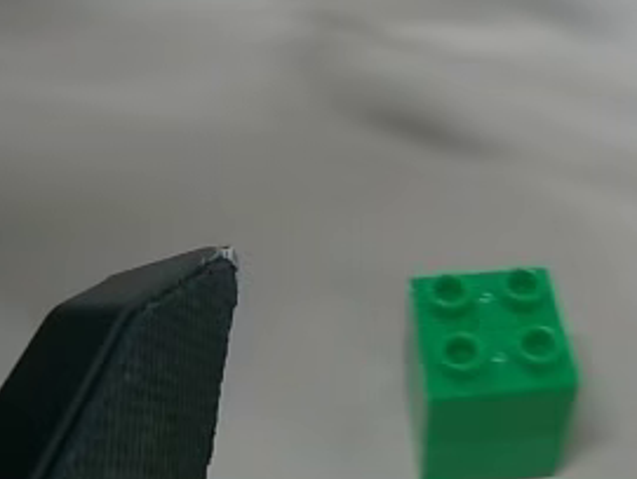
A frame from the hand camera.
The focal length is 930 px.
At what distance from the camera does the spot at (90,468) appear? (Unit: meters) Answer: It's about 0.070 m away.
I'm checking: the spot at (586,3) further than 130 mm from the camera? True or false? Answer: true
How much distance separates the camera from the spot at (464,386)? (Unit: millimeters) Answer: Estimated at 178 mm.
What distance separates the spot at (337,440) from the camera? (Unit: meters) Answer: Looks like 0.214 m.
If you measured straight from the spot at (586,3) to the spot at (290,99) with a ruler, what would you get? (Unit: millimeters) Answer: Looks like 117 mm.
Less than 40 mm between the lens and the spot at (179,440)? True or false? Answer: false
